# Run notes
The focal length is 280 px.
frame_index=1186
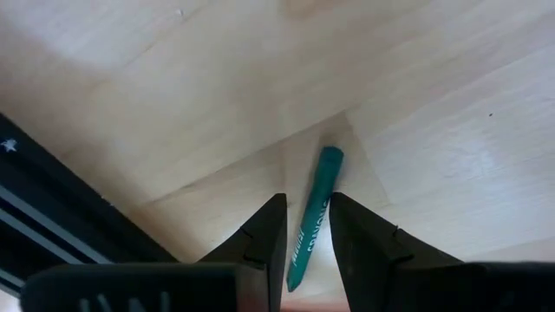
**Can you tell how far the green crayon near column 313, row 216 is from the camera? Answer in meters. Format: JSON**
{"result_m": 0.116}

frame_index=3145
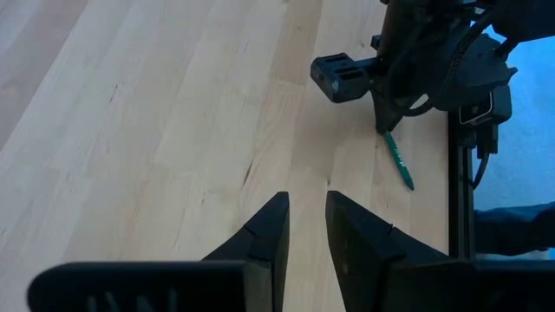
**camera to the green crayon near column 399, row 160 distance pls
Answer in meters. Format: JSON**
{"result_m": 0.328}

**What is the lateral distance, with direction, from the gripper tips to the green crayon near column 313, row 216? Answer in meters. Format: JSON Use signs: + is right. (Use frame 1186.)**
{"right_m": 0.004}

